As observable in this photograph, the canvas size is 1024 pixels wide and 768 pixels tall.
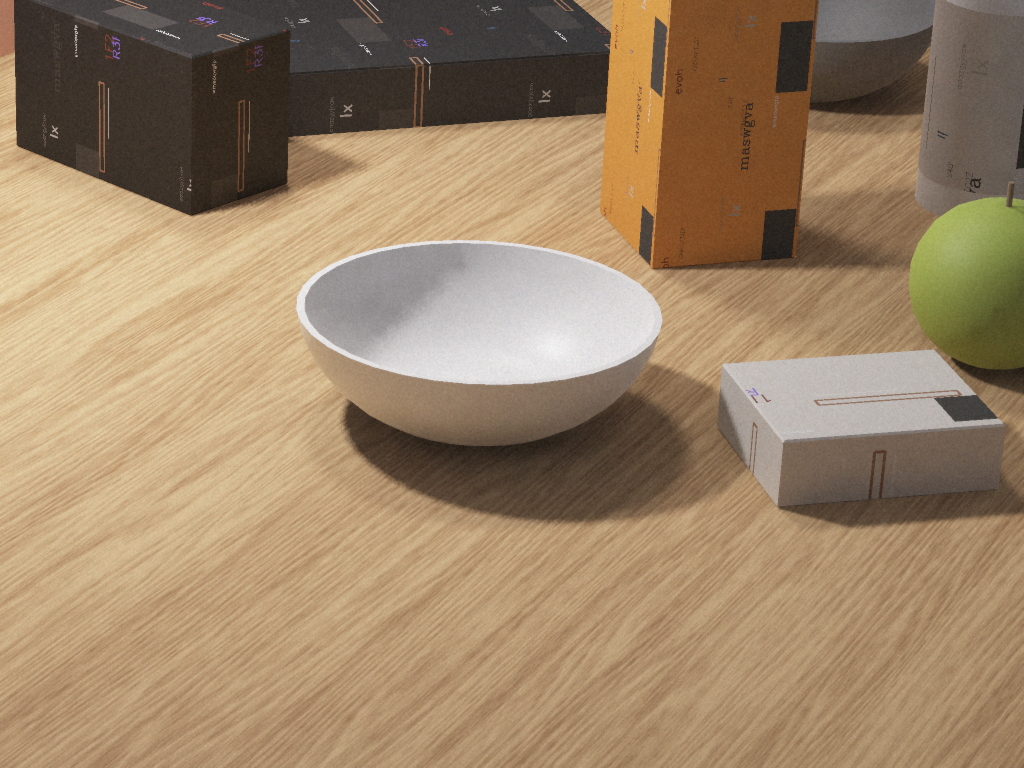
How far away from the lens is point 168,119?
4.564 ft

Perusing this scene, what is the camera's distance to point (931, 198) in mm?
1446

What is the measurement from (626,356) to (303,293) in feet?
0.43

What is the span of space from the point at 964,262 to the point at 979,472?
110mm

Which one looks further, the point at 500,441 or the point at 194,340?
the point at 194,340

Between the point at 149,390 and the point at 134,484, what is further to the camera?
the point at 149,390

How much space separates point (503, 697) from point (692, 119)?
390 millimetres

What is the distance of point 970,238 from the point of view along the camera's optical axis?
1.26 metres

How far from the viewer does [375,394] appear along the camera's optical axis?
1165 mm

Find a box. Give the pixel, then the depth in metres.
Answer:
(155, 96), 1.393 metres

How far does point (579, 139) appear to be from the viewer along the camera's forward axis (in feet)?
4.97

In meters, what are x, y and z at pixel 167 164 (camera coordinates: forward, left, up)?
(1.400, 0.152, 0.097)

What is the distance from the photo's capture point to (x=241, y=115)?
1404mm

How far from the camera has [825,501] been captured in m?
1.17

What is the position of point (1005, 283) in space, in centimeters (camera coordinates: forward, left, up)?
(124.7, -19.4, 4.0)

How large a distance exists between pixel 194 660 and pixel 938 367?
33.7cm

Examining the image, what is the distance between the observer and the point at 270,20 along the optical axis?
155.7cm

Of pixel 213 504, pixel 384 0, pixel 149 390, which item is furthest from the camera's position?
pixel 384 0
